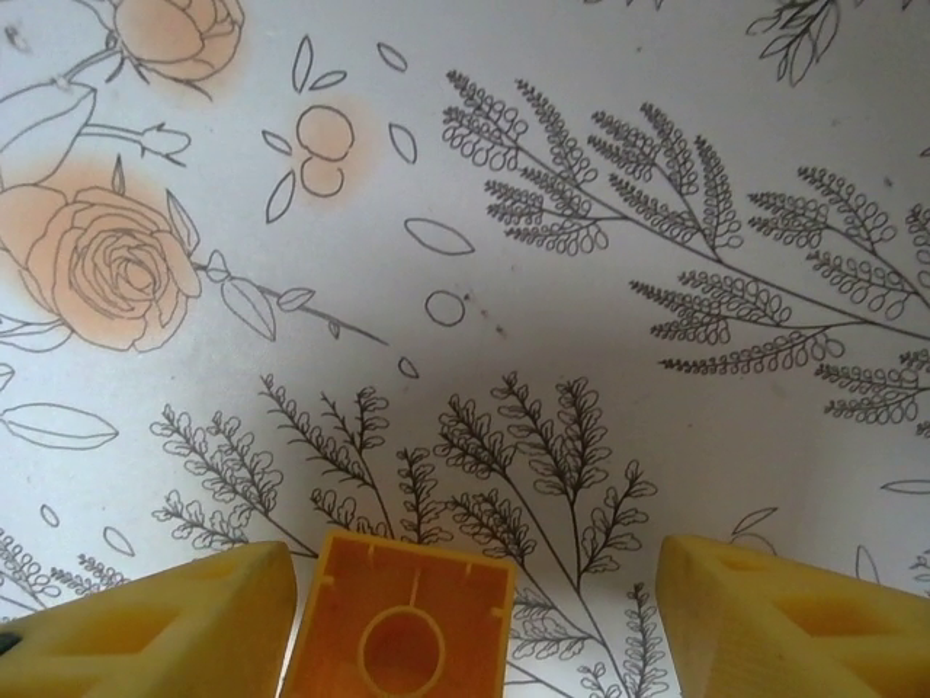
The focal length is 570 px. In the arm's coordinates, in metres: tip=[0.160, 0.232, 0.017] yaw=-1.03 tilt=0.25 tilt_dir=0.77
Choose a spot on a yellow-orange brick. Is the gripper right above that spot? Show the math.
Yellow-orange brick: pixel (401, 626)
Spot straight below the gripper: (476, 564)
Offset right in the image ~ -0.011 m
Offset up in the image ~ -0.007 m
Image right, in the arm's axes = (cos(yaw), sin(yaw)) = (cos(-1.03), sin(-1.03)) = (0.515, -0.857)
Image up, in the arm's axes = (-sin(yaw), cos(yaw)) = (0.857, 0.515)
Move = offset right * image right + offset up * image up = -0.011 * (0.515, -0.857) + (-0.007) * (0.857, 0.515) = (-0.012, 0.006) m
New position = tip + move = (0.160, 0.232) + (-0.012, 0.006) = (0.148, 0.238) m
Length of the move = sqrt((-0.012)**2 + 0.006**2) = 0.013 m
Lined up (within 0.02 m)? 0.013 < 0.02, so yes
